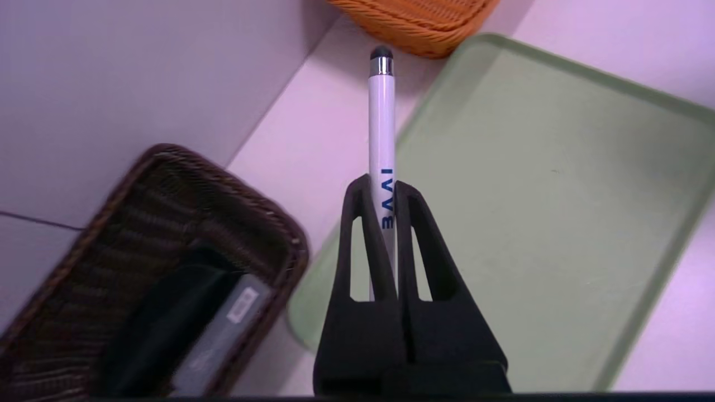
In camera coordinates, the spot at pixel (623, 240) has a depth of 0.315 m.
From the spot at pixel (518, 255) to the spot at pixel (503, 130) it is 0.128 m.
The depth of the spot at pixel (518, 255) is 0.332 m.
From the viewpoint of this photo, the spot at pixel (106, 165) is 0.316 m away.
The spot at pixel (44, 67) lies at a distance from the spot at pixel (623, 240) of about 0.474 m.
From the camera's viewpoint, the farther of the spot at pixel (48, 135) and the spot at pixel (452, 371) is the spot at pixel (48, 135).
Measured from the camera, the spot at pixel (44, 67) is 0.247 m away.
